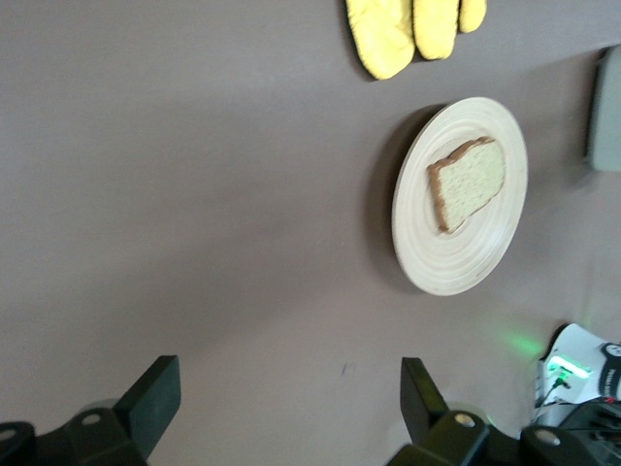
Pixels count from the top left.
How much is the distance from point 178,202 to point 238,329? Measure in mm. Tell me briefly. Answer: Best guess: 171 millimetres.
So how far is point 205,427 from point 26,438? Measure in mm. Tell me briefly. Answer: Estimated: 415 millimetres.
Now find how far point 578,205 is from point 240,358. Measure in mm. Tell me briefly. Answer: About 829 millimetres apart.
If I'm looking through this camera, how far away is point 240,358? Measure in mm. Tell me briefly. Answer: Maybe 467 millimetres.
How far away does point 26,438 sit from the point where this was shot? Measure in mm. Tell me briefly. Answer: Point 26,438 sits about 97 millimetres away.
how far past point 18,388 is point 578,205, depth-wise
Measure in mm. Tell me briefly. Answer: Around 509 millimetres deeper.
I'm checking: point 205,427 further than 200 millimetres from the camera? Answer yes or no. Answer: Yes
